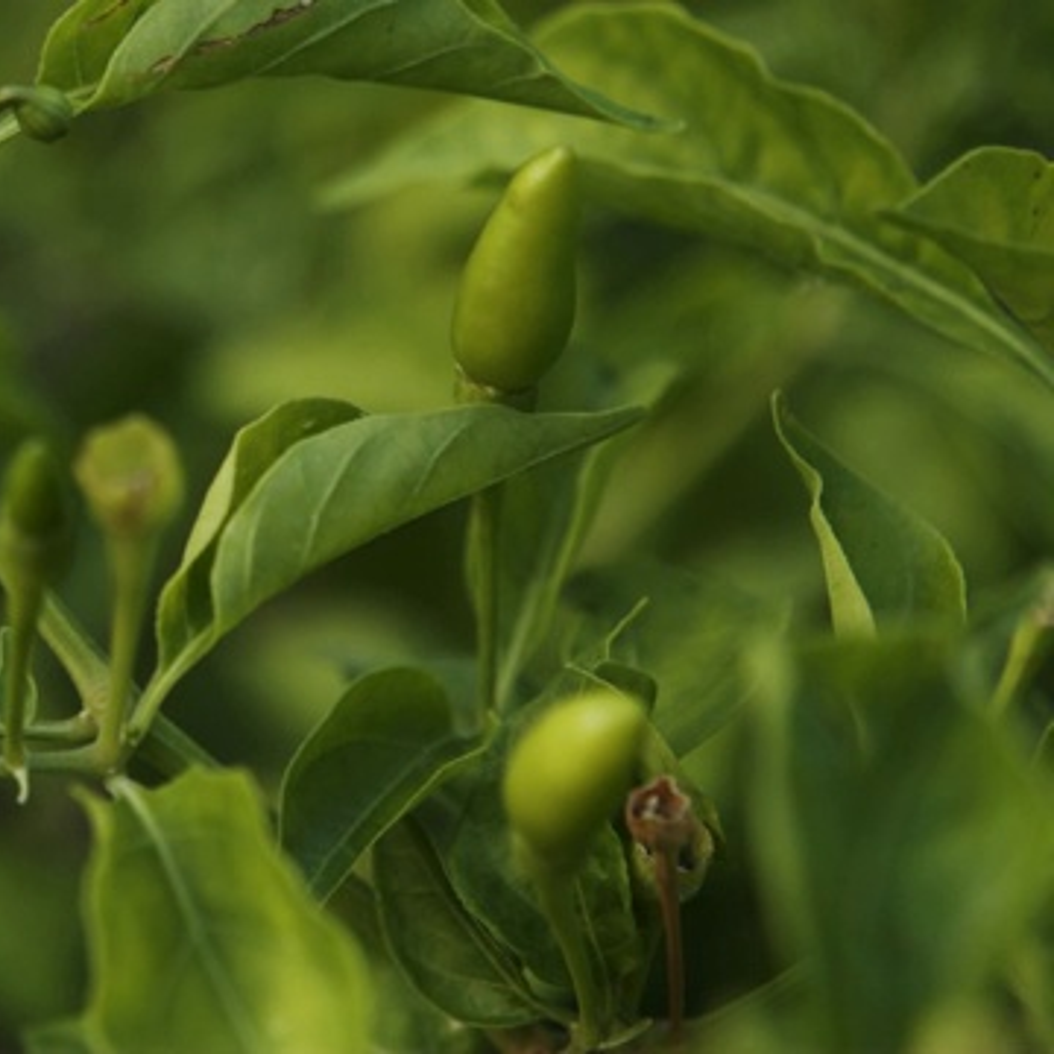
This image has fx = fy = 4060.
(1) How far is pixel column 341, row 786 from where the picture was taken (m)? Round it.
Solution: The depth is 0.35m.
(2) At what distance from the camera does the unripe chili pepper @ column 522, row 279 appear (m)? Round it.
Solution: It's roughly 0.34m from the lens.
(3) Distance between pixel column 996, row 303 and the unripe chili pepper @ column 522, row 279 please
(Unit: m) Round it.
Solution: About 0.06m apart.
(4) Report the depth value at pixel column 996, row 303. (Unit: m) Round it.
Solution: Roughly 0.38m from the viewpoint.
